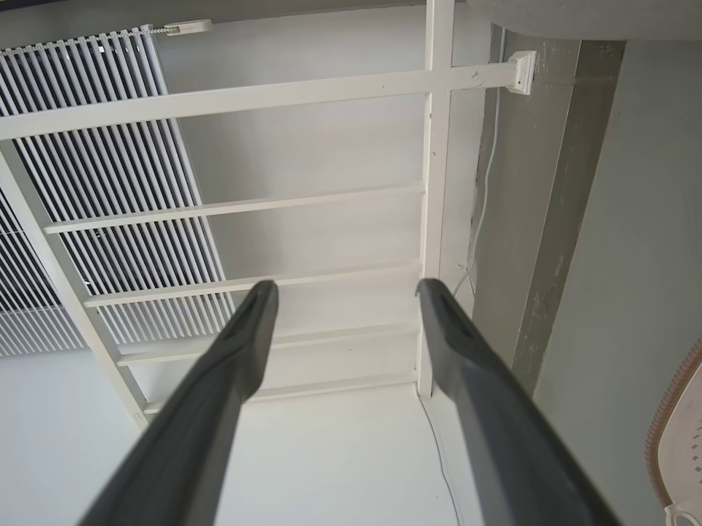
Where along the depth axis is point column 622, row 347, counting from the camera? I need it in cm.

59.3 cm

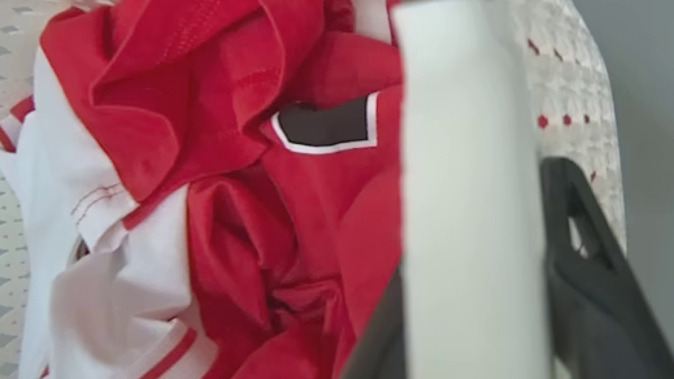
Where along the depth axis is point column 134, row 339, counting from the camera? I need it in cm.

22.1 cm

